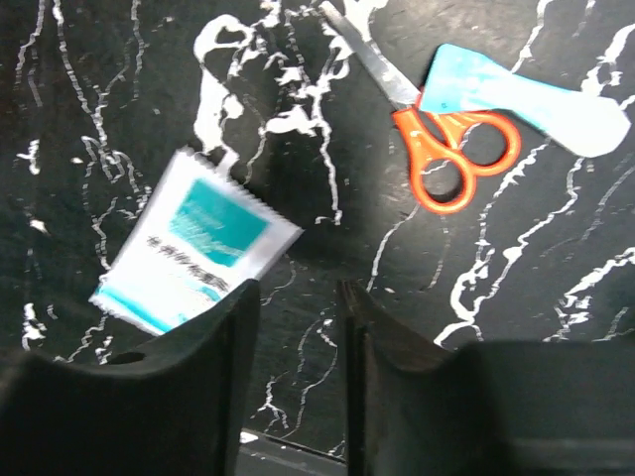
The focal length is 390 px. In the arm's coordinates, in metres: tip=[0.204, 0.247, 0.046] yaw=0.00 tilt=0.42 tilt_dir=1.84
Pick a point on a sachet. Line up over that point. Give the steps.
Sachet: pixel (193, 243)
Spot straight below the gripper: (306, 245)
Error right in the image ≈ -0.053 m
Error up in the image ≈ -0.001 m
Image right, in the arm's axes = (cos(yaw), sin(yaw)) = (cos(0.00), sin(0.00)) = (1.000, 0.000)
Image up, in the arm's axes = (-sin(yaw), cos(yaw)) = (0.000, 1.000)
Move = error right × image right + error up × image up = -0.053 × (1.000, 0.000) + (-0.001) × (0.000, 1.000) = (-0.053, -0.001) m
Goal = tip + move = (0.204, 0.247) + (-0.053, -0.001) = (0.151, 0.246) m
Length of the move = √((-0.053)² + (-0.001)²) = 0.053 m
Lined up to begin with (within 0.02 m)? 0.053 ≥ 0.02, so no
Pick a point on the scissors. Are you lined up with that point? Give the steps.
Scissors: pixel (411, 117)
Spot straight below the gripper: (306, 245)
Error right in the image ≈ 0.039 m
Error up in the image ≈ 0.059 m
Image right, in the arm's axes = (cos(yaw), sin(yaw)) = (cos(0.00), sin(0.00)) = (1.000, 0.000)
Image up, in the arm's axes = (-sin(yaw), cos(yaw)) = (0.000, 1.000)
Move = error right × image right + error up × image up = 0.039 × (1.000, 0.000) + 0.059 × (0.000, 1.000) = (0.039, 0.059) m
Goal = tip + move = (0.204, 0.247) + (0.039, 0.059) = (0.243, 0.306) m
Length of the move = √(0.039² + 0.059²) = 0.071 m
Lined up (within 0.02 m)? 0.071 ≥ 0.02, so no
